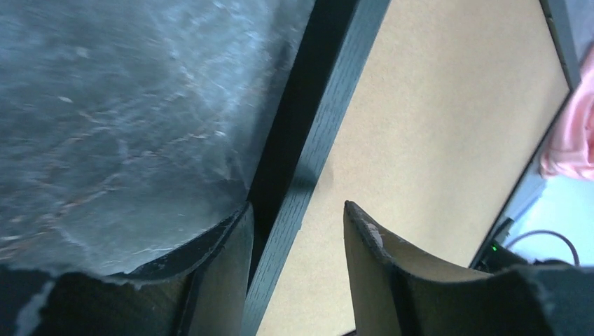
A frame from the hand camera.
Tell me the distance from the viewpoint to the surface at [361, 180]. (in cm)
About 20.8 cm

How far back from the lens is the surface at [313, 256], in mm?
About 209 mm

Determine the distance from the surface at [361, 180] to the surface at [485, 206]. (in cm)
About 31.5 cm

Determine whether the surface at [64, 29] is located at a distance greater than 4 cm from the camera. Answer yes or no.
Yes

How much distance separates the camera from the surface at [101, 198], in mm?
About 113 mm

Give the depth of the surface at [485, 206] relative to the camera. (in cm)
About 42.8 cm

